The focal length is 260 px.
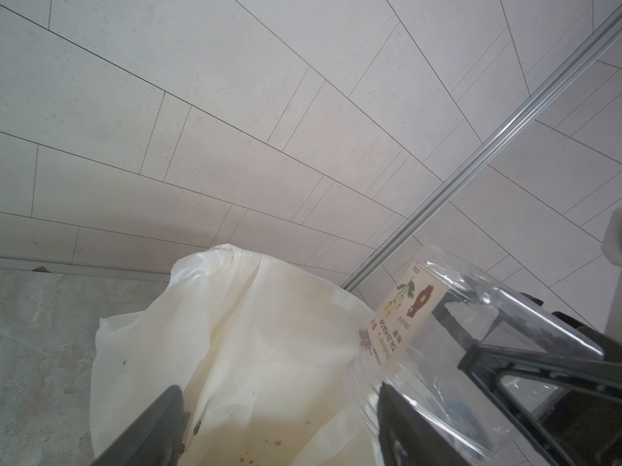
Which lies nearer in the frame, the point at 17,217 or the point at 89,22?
the point at 89,22

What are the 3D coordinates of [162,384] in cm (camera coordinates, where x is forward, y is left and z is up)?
(14.7, 9.1, -8.7)

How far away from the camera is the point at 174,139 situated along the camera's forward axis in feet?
1.306

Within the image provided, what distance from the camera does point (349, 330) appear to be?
315mm

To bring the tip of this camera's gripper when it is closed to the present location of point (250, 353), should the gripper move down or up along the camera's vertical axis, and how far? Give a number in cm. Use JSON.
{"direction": "down", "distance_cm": 7.8}

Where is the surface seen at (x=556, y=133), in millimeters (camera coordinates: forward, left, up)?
(665, -544, 207)

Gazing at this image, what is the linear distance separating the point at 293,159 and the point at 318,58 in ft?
0.529

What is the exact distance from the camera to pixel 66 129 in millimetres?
329

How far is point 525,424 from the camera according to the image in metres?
0.165

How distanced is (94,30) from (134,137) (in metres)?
0.122

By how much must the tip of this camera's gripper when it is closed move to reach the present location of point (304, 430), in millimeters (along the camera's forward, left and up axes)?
(230, -1, -181)

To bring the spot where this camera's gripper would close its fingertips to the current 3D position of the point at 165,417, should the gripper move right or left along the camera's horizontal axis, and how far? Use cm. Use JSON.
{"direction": "left", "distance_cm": 3.3}

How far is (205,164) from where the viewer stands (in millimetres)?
446

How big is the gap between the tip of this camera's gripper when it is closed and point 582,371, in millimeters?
176

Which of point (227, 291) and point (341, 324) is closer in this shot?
point (227, 291)

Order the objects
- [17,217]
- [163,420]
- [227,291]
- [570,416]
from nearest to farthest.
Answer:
[163,420], [570,416], [227,291], [17,217]

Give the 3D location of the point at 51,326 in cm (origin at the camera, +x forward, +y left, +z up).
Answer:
(33.1, 37.5, -12.6)

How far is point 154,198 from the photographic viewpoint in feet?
1.455

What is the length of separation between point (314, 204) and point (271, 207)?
0.104 metres

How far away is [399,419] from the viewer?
78 millimetres

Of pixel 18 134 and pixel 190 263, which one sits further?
pixel 18 134

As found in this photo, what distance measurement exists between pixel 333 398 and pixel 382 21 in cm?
50.5

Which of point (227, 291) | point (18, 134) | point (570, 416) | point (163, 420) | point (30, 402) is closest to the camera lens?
point (163, 420)

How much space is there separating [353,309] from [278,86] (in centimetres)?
33.3

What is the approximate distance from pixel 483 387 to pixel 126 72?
1.569 feet

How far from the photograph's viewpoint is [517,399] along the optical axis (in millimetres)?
174

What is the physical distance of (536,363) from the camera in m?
0.167
